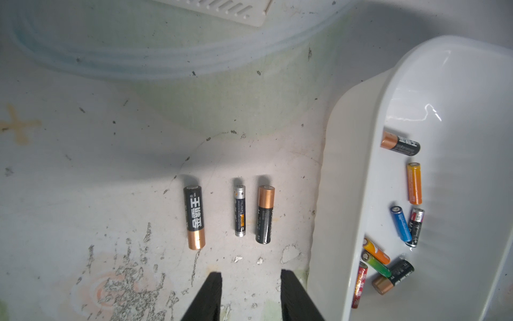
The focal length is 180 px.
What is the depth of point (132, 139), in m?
0.135
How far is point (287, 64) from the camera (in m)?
0.148
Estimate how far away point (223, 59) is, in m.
0.137
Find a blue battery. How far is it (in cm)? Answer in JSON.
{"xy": [396, 211], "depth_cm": 19.5}
